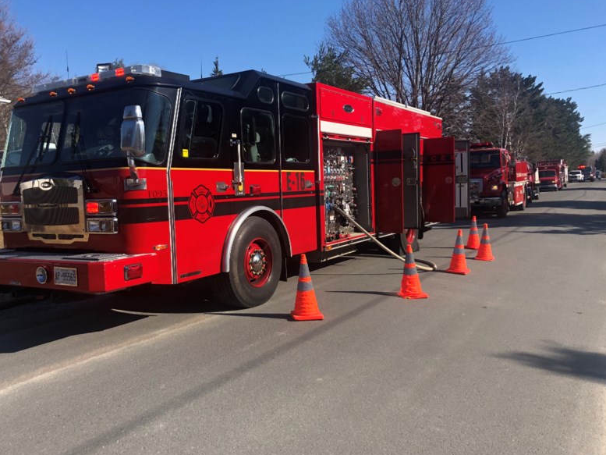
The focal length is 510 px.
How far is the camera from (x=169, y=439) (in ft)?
10.7

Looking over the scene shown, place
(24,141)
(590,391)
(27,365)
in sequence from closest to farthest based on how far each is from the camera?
(590,391), (27,365), (24,141)

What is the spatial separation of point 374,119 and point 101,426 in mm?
7496

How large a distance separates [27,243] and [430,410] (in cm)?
472

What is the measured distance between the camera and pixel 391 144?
9.47m

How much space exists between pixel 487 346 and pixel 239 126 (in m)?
3.78

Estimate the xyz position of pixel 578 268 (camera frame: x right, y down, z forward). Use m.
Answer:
(4.95, 0.73, 9.18)

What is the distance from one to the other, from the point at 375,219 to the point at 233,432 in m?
6.80

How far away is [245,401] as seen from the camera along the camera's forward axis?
380cm

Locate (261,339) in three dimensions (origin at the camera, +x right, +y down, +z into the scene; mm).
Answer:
(-427, 1157, 5245)

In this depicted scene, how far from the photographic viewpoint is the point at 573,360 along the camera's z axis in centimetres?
460

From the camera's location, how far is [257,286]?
262 inches

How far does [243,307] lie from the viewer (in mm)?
6397

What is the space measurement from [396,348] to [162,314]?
9.87 ft

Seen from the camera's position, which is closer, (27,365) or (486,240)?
(27,365)

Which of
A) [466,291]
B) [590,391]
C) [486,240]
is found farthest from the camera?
[486,240]

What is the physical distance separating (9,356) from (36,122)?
2.69 m

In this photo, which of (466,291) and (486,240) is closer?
(466,291)

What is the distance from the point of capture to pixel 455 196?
35.3ft

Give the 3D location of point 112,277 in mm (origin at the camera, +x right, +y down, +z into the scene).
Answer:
(-1776, 465, 4729)

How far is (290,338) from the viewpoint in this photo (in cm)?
529

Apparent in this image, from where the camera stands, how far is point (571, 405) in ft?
12.2

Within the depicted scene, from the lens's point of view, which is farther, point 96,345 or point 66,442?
point 96,345
